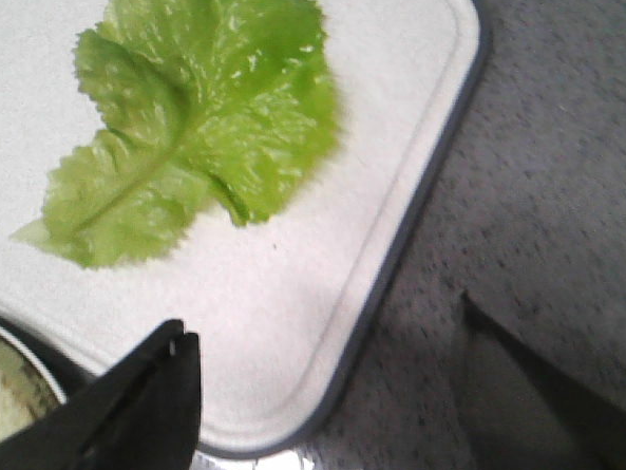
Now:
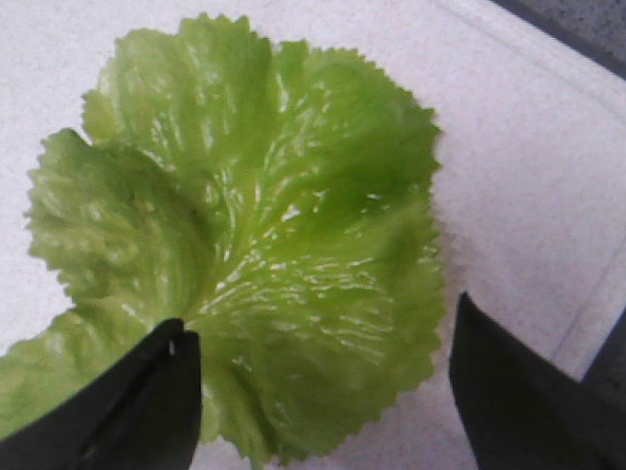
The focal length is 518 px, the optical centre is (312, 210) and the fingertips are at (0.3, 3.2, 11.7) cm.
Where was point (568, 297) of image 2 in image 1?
[417, 99]
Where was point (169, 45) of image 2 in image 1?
out of view
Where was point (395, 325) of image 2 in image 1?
[308, 126]
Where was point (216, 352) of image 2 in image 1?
[200, 163]
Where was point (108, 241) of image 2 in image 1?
[123, 84]
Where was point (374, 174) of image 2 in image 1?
[284, 42]
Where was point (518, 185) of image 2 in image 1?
[379, 39]
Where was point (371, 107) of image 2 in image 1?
out of view
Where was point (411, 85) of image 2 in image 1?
out of view
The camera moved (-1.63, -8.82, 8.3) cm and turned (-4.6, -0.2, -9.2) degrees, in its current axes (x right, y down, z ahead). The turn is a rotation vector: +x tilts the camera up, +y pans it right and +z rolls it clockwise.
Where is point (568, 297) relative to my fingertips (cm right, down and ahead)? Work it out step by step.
Match in image 1: (417, 99)
Lens distortion: small
Without the rotation = (417, 99) rotated by (4.6, 0.2, 9.2) degrees = (441, 74)
Shift in y = 74 - 297 = -223 px
Pixels from centre = 74 - 210 = -136 px
Depth = (focal length * move down - pixels from centre * move ahead) / shift = (518 * (-8.82) - (-136) * 8.3) / (-223) = (-4568.76 - (-1128.8)) / (-223) = -3439.96 / (-223) = 15.4 cm
Right of the camera = (x - centre x) * depth / focal length = (568 - 312) * 15.4 / 518 = 7.6 cm
Down from the camera = (y - centre y) * depth / focal length = (297 - 210) * 15.4 / 518 = 2.6 cm
Offset = (right, down, depth) - fingertips = (7.6, 2.6, 15.4) - (0.3, 3.2, 11.7) = (7.3, -0.6, 3.7) cm
If I closed now, would that point be between the fingertips? no
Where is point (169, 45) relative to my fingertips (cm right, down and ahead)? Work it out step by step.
Match in image 1: out of view, so can't triangulate
Depth: about 15.2 cm
Right of the camera = (x - centre x) * depth / focal length = (169 - 312) * 15.2 / 518 = -4.2 cm
Down from the camera = (y - centre y) * depth / focal length = (45 - 210) * 15.2 / 518 = -4.8 cm
Offset = (right, down, depth) - fingertips = (-4.2, -4.8, 15.2) - (0.3, 3.2, 11.7) = (-4.5, -8.0, 3.5) cm
If I closed now, would that point be between the fingertips? no
